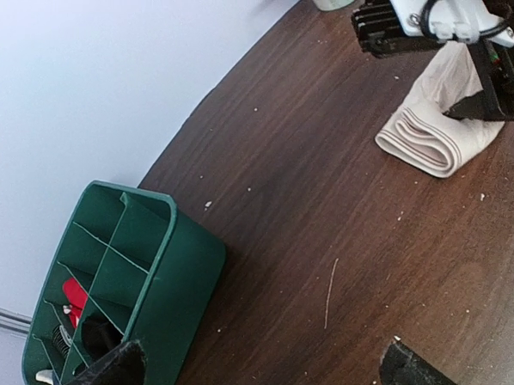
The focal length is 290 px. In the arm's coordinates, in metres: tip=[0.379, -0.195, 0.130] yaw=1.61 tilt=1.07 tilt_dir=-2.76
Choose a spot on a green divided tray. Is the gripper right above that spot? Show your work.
Green divided tray: at (166, 296)
Going straight down, the gripper lands at: (348, 363)
Offset right in the picture ≈ -0.121 m
Offset up in the picture ≈ 0.052 m
Picture right, in the arm's axes = (cos(yaw), sin(yaw)) = (cos(1.61), sin(1.61)) = (-0.039, 0.999)
Picture up, in the arm's axes = (-sin(yaw), cos(yaw)) = (-0.999, -0.039)
Move = offset right * picture right + offset up * picture up = -0.121 * (-0.039, 0.999) + 0.052 * (-0.999, -0.039) = (-0.047, -0.123) m
New position = tip + move = (0.379, -0.195) + (-0.047, -0.123) = (0.332, -0.318) m
Distance to move = sqrt((-0.047)^2 + (-0.123)^2) = 0.132 m
Lined up (within 0.02 m)? 0.132 >= 0.02, so no
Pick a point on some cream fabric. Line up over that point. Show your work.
Cream fabric: at (437, 143)
Going straight down, the gripper lands at: (348, 363)
Offset right in the picture ≈ 0.101 m
Offset up in the picture ≈ 0.140 m
Picture right, in the arm's axes = (cos(yaw), sin(yaw)) = (cos(1.61), sin(1.61)) = (-0.039, 0.999)
Picture up, in the arm's axes = (-sin(yaw), cos(yaw)) = (-0.999, -0.039)
Move = offset right * picture right + offset up * picture up = 0.101 * (-0.039, 0.999) + 0.140 * (-0.999, -0.039) = (-0.144, 0.095) m
New position = tip + move = (0.379, -0.195) + (-0.144, 0.095) = (0.235, -0.100) m
Distance to move = sqrt((-0.144)^2 + 0.095^2) = 0.173 m
Lined up already (within 0.02 m)? 0.173 >= 0.02, so no
